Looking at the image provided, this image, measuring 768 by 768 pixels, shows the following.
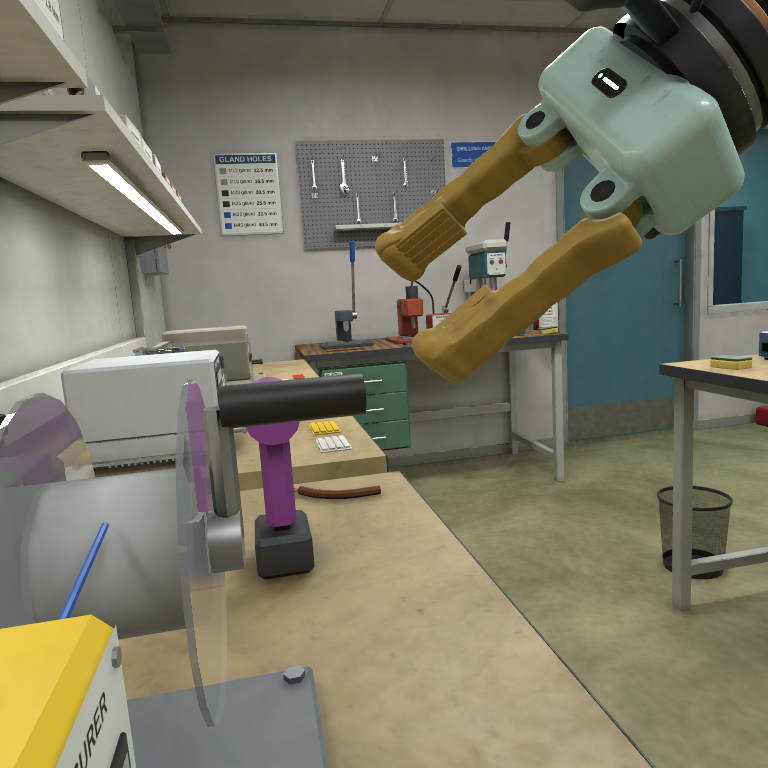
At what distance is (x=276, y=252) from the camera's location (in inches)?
141.85

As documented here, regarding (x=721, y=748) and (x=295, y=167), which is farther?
(x=295, y=167)

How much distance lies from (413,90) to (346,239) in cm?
98.7

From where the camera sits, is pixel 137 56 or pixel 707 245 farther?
pixel 707 245

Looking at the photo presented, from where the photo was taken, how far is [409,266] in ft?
0.998

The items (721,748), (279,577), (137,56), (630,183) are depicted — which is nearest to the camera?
(630,183)

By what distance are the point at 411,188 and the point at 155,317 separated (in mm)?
1697

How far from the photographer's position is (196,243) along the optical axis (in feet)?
11.487

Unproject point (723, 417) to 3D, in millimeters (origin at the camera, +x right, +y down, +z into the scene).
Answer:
(2496, 246, 4424)

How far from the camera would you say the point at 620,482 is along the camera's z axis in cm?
337.6

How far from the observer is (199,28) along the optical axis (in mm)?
3351

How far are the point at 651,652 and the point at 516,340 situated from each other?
68.71 inches

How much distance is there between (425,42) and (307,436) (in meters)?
3.221

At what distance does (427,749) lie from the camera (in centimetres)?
38.8

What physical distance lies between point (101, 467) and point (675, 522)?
1797mm

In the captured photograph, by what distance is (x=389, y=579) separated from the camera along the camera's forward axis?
619 millimetres

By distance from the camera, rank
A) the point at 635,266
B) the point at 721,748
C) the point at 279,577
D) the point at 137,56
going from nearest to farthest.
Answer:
the point at 279,577
the point at 721,748
the point at 137,56
the point at 635,266

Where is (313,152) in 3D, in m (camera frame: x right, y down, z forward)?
(-0.416, -1.365, 3.547)

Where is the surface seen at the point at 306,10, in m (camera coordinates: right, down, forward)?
(-0.429, -2.066, 3.328)

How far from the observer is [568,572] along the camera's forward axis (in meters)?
2.378

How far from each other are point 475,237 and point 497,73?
100.5 centimetres

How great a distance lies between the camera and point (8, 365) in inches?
49.82

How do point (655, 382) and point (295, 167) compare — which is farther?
point (655, 382)
